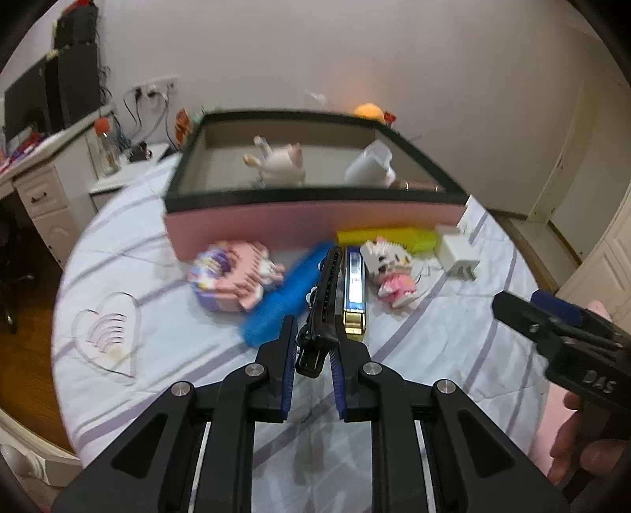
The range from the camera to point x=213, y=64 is 756mm.
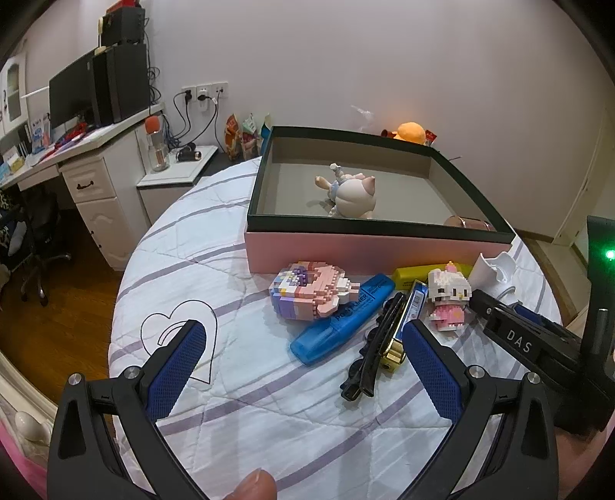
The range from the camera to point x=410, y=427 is 113mm.
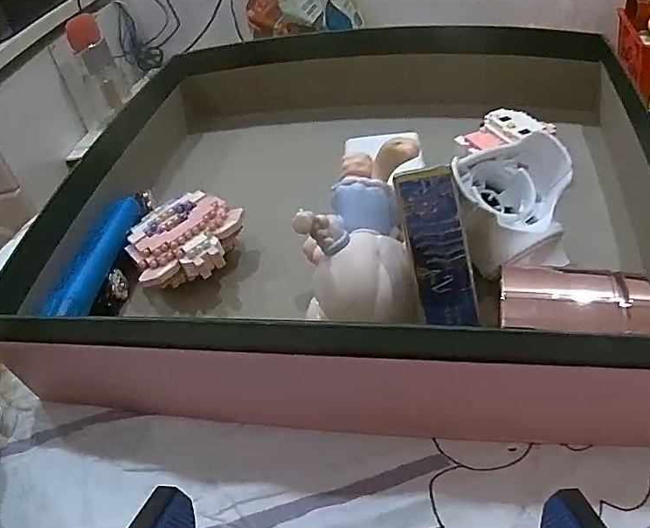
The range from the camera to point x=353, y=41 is 319mm.
